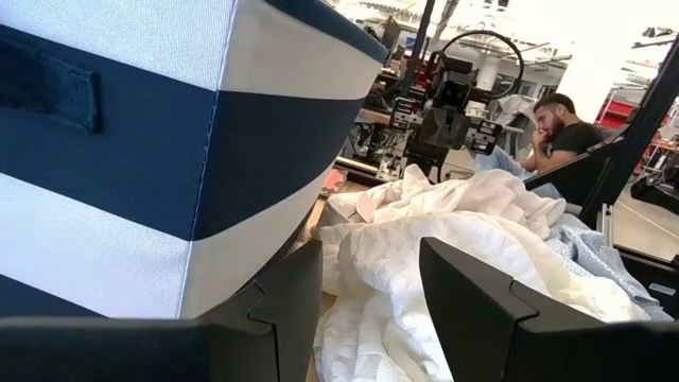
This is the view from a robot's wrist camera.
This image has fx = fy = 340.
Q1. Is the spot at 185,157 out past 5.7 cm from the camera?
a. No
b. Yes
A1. b.

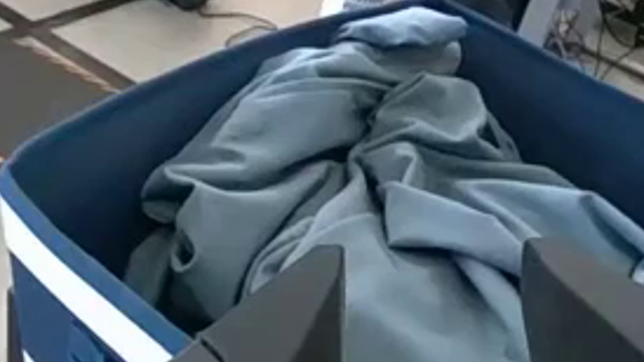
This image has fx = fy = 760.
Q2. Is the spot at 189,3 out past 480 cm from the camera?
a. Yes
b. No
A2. b.

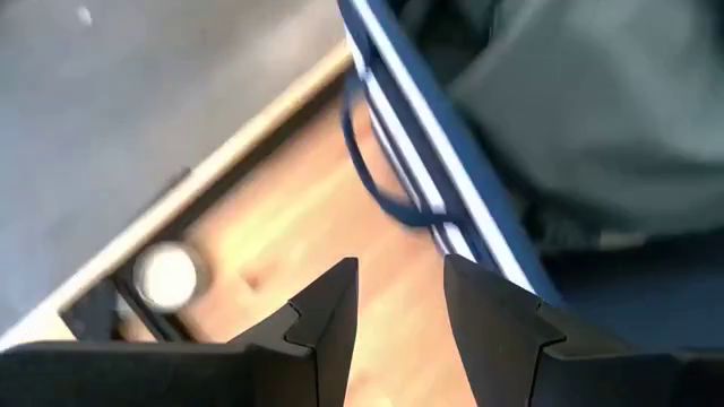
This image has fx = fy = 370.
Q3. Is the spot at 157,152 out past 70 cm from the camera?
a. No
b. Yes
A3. b.

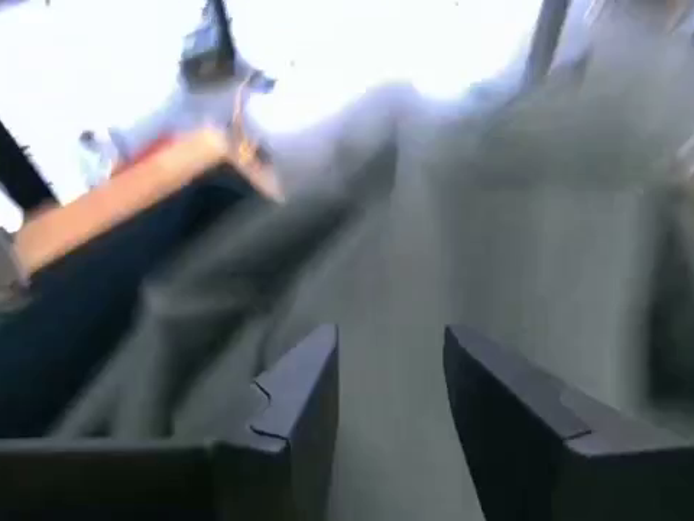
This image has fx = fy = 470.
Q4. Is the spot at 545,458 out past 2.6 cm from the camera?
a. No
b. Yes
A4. b.

